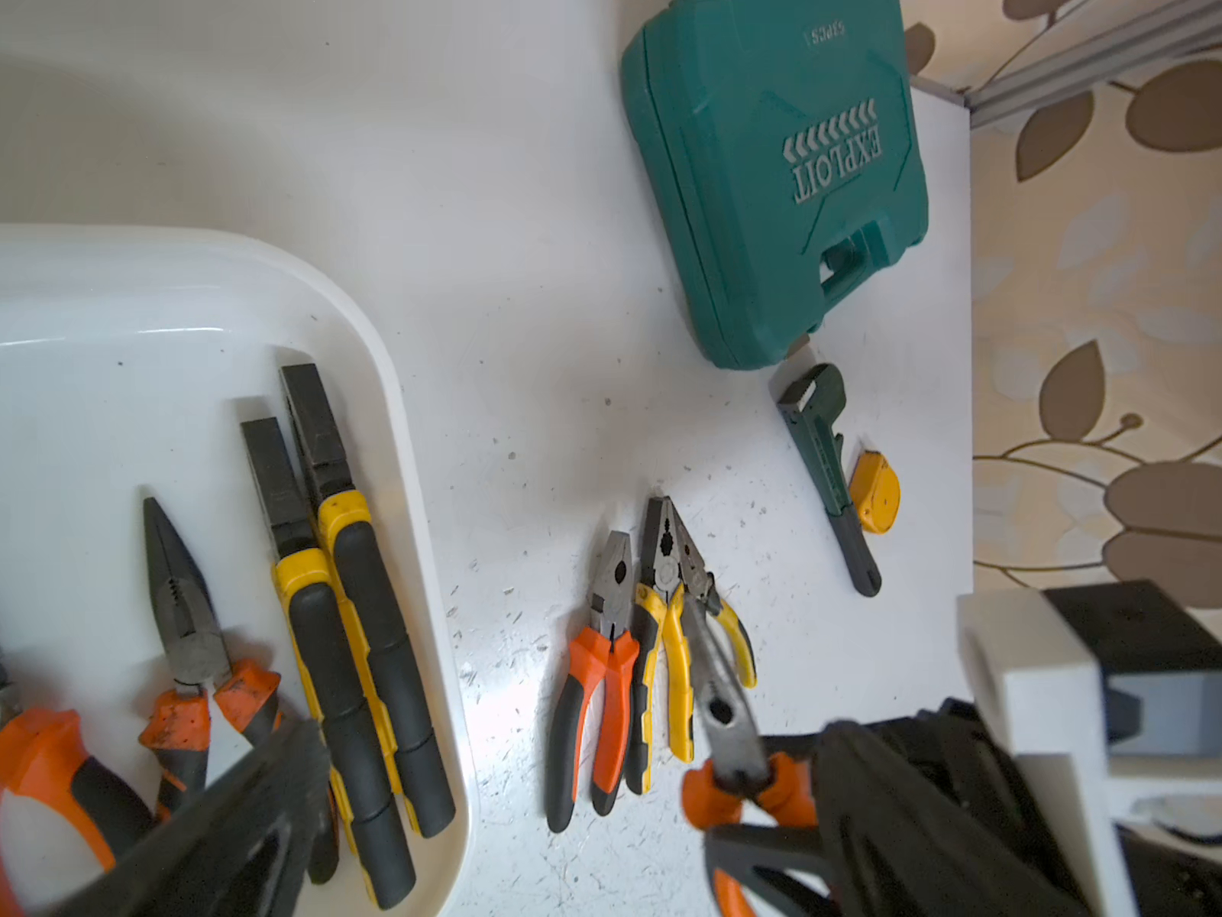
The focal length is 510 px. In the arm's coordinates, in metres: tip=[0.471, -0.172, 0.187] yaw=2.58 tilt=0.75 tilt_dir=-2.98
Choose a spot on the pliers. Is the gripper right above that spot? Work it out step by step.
Pliers: at (11, 750)
Where the gripper would land: (389, 598)
Gap right in the picture ≈ -0.105 m
Gap up in the picture ≈ -0.033 m
Picture right, in the arm's axes = (cos(yaw), sin(yaw)) = (cos(2.58), sin(2.58)) = (-0.846, 0.533)
Picture up, in the arm's axes = (-sin(yaw), cos(yaw)) = (-0.533, -0.846)
Move = gap right * picture right + gap up * picture up = -0.105 * (-0.846, 0.533) + (-0.033) * (-0.533, -0.846) = (0.106, -0.028) m
New position = tip + move = (0.471, -0.172) + (0.106, -0.028) = (0.577, -0.200) m
Distance to move = sqrt(0.106^2 + (-0.028)^2) = 0.110 m
Lined up (within 0.02 m)? 0.110 >= 0.02, so no
